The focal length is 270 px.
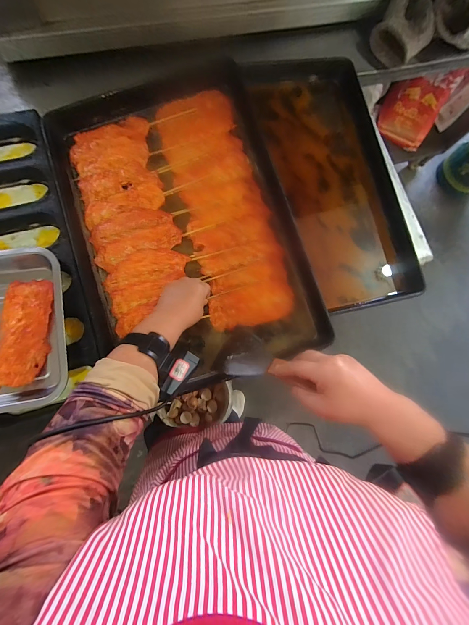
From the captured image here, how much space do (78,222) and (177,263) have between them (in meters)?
0.213

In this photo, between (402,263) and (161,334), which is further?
(402,263)

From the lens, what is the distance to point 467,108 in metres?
1.287

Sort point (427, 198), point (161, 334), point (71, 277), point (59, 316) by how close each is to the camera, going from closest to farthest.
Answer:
point (161, 334)
point (59, 316)
point (71, 277)
point (427, 198)

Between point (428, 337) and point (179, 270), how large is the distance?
147.1 cm

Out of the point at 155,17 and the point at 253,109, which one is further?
the point at 155,17

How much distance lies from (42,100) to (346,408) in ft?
2.991

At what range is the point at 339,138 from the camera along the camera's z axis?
66.9 cm

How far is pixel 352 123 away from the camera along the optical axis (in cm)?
66.9

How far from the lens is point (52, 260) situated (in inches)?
17.50

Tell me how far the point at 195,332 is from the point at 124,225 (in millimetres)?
258

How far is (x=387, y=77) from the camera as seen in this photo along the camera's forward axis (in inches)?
31.68

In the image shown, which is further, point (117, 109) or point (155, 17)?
point (155, 17)

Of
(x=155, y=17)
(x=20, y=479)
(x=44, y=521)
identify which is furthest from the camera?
(x=155, y=17)

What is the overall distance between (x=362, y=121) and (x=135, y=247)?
0.619m

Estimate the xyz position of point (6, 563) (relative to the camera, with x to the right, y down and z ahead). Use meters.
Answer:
(-0.151, 0.166, 0.178)

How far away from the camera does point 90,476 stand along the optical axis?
0.245 m

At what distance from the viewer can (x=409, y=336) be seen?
1393 millimetres

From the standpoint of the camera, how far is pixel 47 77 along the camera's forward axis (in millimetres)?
639

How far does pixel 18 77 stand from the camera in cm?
63.2

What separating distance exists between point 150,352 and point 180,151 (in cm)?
43.9

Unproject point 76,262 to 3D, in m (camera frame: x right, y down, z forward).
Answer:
(-0.292, -0.093, 0.496)

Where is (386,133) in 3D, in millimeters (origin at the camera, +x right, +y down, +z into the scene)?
(771, -907, 1354)
